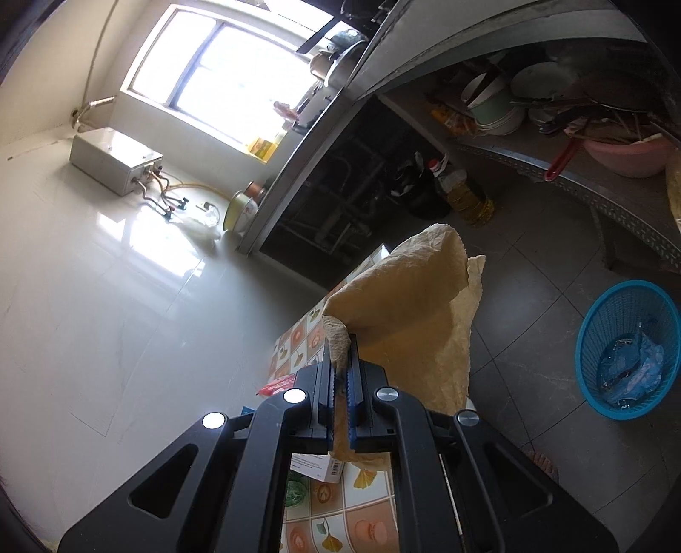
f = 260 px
[INFO] the surface at x=534, y=182 observed depth: 79.5 centimetres.
[INFO] camera depth of the surface at x=452, y=267: 13.5 centimetres.
[INFO] depth to the surface at x=312, y=240: 181.4 centimetres.
